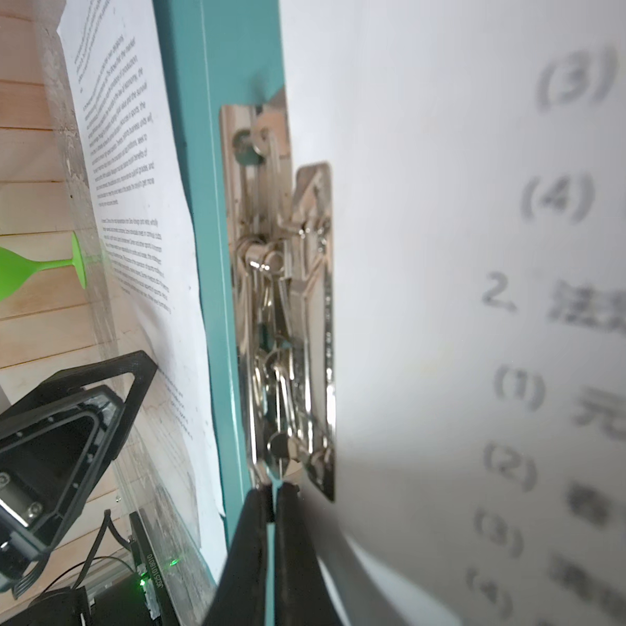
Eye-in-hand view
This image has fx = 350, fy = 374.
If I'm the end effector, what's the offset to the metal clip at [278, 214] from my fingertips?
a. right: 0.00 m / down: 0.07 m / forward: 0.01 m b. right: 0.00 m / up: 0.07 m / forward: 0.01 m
b
